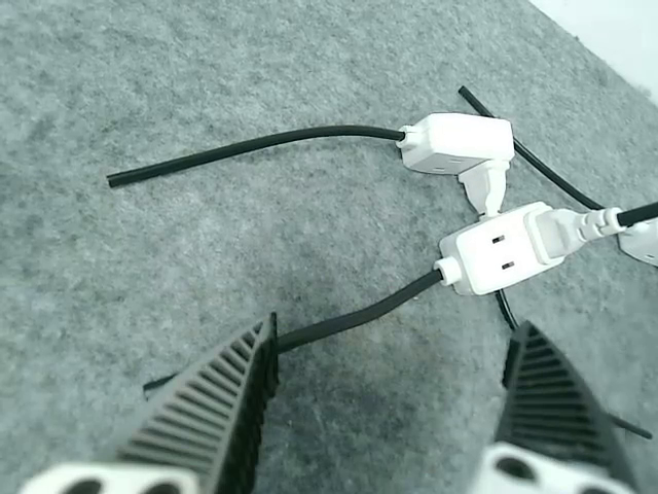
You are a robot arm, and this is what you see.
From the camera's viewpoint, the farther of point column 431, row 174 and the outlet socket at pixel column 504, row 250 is point column 431, row 174.
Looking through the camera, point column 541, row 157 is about 286 mm away.
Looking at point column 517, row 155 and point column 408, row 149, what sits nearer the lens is point column 408, row 149.
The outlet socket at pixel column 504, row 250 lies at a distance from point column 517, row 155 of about 103 mm.
